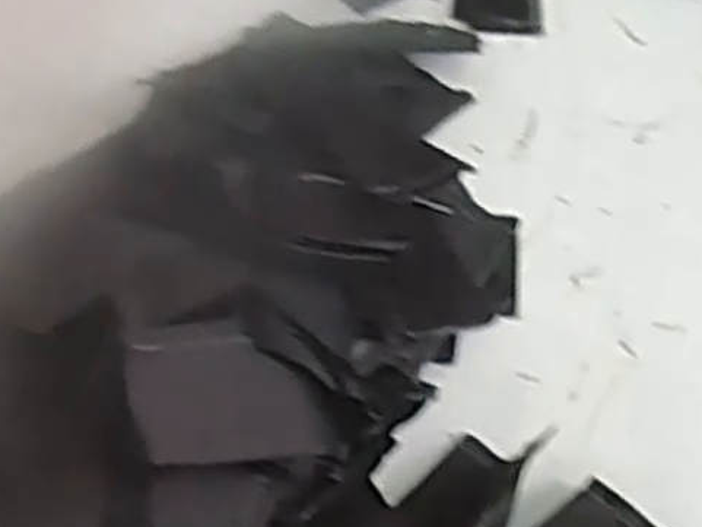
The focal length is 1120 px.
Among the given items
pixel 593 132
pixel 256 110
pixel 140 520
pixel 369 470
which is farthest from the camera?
pixel 593 132

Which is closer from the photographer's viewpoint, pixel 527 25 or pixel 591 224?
pixel 591 224

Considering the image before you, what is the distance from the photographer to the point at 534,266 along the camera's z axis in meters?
0.49

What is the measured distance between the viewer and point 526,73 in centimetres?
56.5

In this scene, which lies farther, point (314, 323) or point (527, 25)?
point (527, 25)

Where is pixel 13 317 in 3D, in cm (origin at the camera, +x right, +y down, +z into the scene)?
(-12.8, 2.0, 43.2)

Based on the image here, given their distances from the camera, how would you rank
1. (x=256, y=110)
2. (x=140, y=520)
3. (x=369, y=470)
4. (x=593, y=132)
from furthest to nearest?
(x=593, y=132), (x=256, y=110), (x=369, y=470), (x=140, y=520)

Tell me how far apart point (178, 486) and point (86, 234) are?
0.12 meters

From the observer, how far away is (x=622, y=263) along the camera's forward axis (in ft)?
1.63

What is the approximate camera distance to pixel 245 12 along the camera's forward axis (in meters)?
0.59

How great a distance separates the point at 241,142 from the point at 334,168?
1.73 inches

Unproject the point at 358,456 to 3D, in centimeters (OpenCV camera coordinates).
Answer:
(0.3, 7.4, 43.7)

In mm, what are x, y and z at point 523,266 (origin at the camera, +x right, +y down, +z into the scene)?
(76, 1, 496)

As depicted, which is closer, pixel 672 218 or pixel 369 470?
pixel 369 470

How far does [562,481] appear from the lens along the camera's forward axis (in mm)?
422

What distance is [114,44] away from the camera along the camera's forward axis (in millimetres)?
576

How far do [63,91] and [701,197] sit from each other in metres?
0.31

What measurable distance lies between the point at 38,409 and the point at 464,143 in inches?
9.21

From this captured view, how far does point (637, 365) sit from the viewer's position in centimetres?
46.8

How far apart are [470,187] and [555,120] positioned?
0.227 ft

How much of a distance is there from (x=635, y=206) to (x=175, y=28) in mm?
255

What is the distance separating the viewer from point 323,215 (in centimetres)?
43.5

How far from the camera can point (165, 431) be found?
1.215 ft
